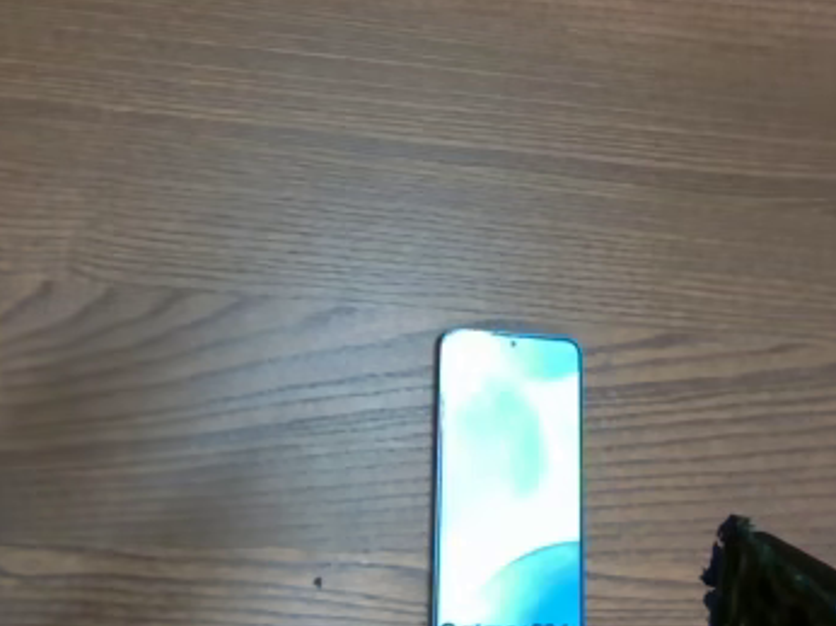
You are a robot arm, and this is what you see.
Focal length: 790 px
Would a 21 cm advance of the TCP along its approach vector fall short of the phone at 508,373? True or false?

True.

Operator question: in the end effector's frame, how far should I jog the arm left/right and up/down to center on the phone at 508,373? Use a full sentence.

The in-plane displacement from the gripper axis to the phone at 508,373 amounts to 81 mm to the right and 141 mm down.

